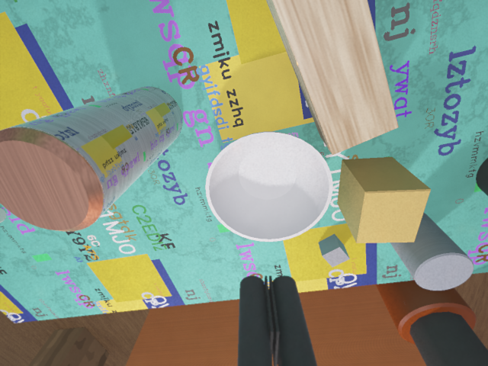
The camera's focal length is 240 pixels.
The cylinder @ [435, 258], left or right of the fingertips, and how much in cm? 14.6 right
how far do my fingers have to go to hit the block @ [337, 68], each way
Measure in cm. 4.8 right, 10.2 up, 8.3 forward
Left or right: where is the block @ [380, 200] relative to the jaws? right
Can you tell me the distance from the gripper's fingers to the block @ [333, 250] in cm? 16.6
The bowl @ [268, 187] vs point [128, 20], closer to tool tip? bowl @ [268, 187]
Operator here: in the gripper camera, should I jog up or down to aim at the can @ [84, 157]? up
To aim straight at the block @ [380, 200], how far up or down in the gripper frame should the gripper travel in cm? 1.4 up
